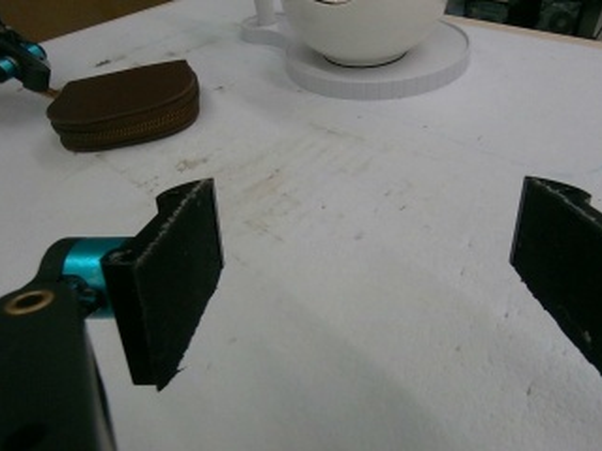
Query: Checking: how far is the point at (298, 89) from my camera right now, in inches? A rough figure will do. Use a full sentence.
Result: From the viewpoint of this photo, the point at (298, 89) is 14 in away.
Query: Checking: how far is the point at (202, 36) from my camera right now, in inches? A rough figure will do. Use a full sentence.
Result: From the viewpoint of this photo, the point at (202, 36) is 19 in away.
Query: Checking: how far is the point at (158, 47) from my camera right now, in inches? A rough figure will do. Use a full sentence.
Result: From the viewpoint of this photo, the point at (158, 47) is 18 in away.
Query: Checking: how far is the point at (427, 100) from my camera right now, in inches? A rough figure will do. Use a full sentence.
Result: From the viewpoint of this photo, the point at (427, 100) is 12 in away.
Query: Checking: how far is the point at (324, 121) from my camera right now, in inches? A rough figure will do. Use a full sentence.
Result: From the viewpoint of this photo, the point at (324, 121) is 12 in away.
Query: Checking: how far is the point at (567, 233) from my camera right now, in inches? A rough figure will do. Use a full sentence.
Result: From the viewpoint of this photo, the point at (567, 233) is 3 in away.
